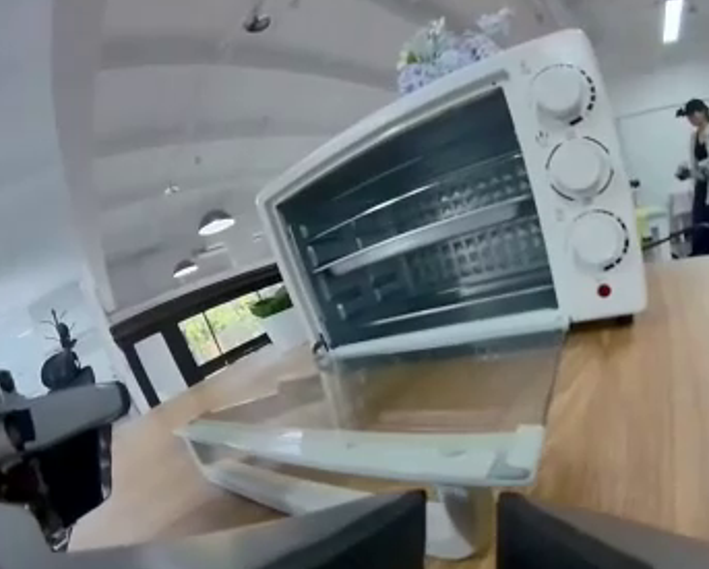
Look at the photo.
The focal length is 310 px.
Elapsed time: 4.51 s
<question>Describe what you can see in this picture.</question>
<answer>A white toaster oven with its glass door open sits on a wooden surface in a bright room, with dark gripper fingers at the bottom edge and a person in a dark cap in the background.</answer>
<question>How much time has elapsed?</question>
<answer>The elapsed time is 4.51 s.</answer>
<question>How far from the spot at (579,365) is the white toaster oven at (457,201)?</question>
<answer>20.2 cm</answer>
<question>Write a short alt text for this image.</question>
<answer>A tilted view of an open white toaster oven on a wooden table, seen from a gripper's camera.</answer>
